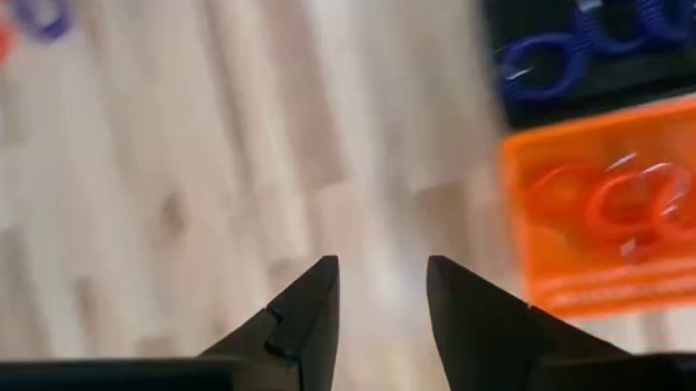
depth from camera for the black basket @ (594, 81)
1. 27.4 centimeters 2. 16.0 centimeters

1.

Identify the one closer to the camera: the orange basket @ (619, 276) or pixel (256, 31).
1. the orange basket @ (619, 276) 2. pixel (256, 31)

1.

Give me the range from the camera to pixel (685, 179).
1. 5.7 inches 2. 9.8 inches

2.

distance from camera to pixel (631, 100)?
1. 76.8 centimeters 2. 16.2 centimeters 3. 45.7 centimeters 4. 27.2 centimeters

4.

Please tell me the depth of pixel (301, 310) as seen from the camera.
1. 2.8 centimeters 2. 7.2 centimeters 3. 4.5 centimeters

2.

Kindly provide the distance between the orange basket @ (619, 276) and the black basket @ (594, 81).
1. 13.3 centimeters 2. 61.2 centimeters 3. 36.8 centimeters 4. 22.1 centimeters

1.

